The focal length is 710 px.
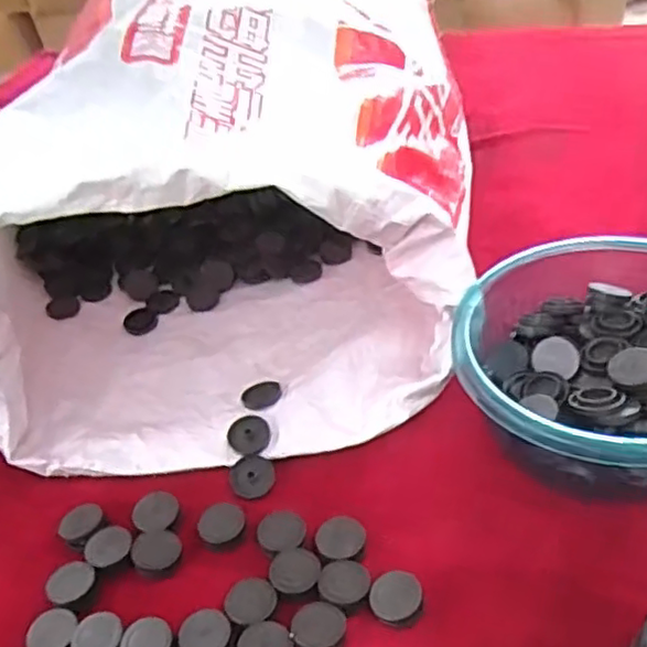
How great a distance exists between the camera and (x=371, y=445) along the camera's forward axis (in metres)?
0.528

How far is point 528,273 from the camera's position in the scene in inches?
21.52

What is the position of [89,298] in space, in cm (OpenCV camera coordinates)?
(-23.9, -2.3, 74.2)

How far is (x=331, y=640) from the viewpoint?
0.405 metres

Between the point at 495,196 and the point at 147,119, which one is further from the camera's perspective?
the point at 495,196

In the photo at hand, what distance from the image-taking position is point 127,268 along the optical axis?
768 millimetres

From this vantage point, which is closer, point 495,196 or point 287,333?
point 287,333

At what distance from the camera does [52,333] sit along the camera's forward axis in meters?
0.702

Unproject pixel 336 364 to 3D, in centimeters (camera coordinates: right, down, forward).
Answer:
(1.1, 3.6, 59.8)

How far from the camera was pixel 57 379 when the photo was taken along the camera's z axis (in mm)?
634

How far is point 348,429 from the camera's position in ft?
1.761

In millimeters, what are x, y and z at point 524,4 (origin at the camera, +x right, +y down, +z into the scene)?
(443, -690, 1666)

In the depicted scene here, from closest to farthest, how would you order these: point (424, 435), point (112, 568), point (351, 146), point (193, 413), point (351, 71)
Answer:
point (112, 568) → point (424, 435) → point (193, 413) → point (351, 146) → point (351, 71)

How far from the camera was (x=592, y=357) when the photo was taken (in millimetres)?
503

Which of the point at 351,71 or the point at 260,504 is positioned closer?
the point at 260,504

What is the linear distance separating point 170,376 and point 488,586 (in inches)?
12.90

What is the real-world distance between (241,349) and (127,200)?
21.3 cm

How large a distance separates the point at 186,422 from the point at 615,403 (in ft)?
1.060

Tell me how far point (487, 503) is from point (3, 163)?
420mm

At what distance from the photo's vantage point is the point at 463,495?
47.8 cm

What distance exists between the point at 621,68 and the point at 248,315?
2.000 feet

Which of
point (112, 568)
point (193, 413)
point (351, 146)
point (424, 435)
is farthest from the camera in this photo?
point (351, 146)

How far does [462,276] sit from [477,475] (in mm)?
156
